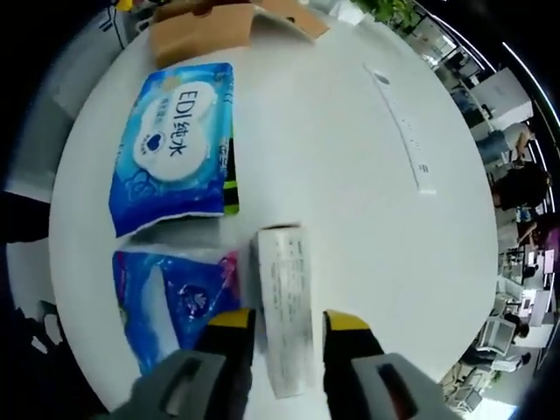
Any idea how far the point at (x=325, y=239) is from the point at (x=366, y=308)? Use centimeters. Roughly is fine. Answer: approximately 9 centimeters
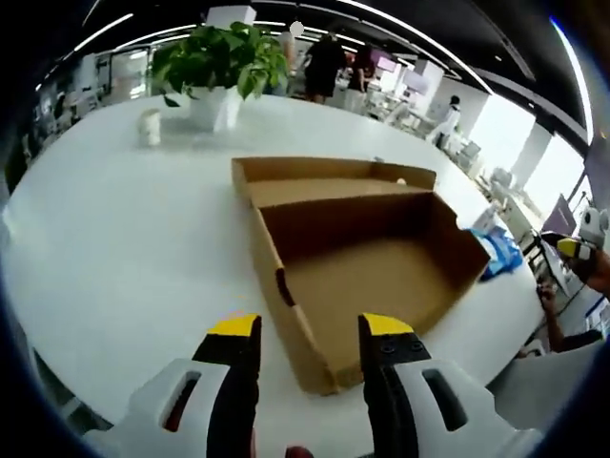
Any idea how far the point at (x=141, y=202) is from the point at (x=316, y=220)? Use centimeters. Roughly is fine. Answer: approximately 28 centimeters
